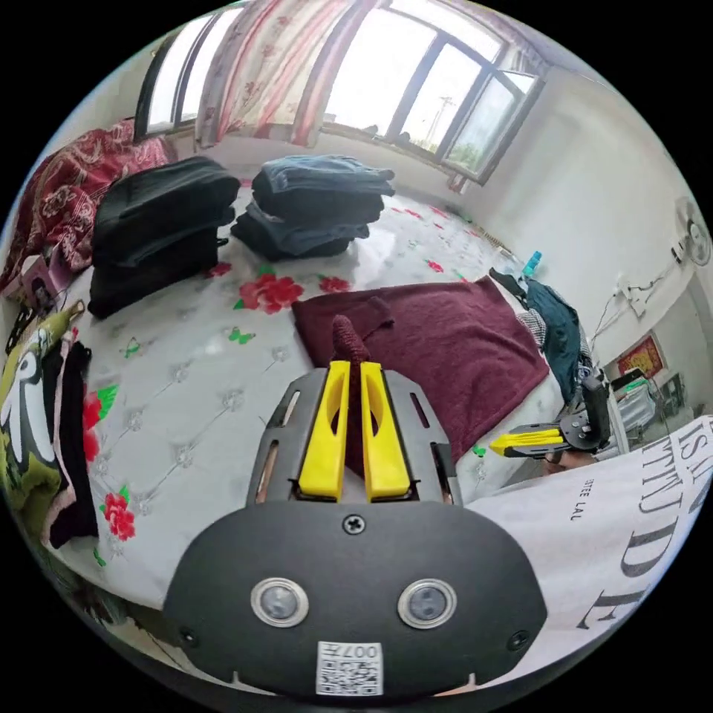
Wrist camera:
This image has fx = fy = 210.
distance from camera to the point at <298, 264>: 48 centimetres
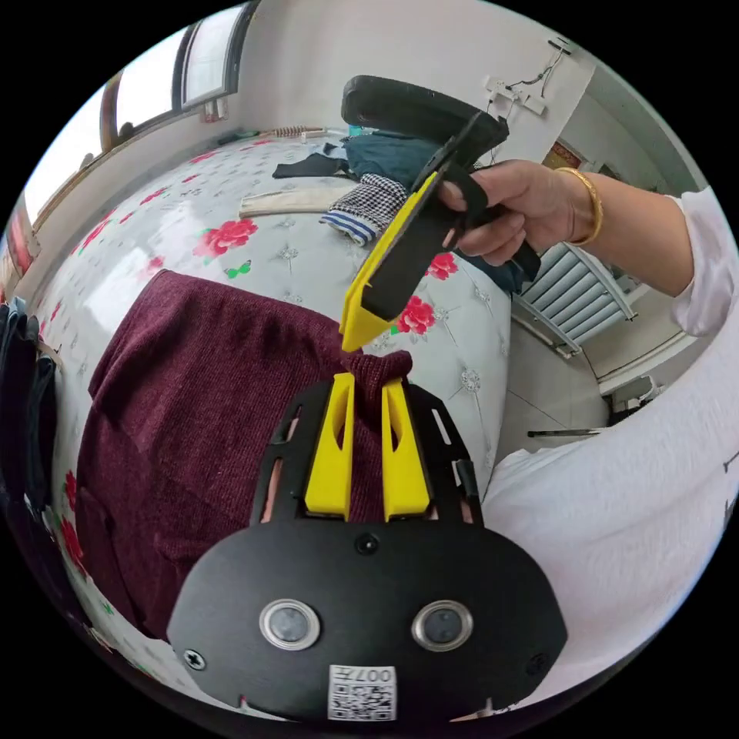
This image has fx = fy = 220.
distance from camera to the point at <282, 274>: 29 centimetres
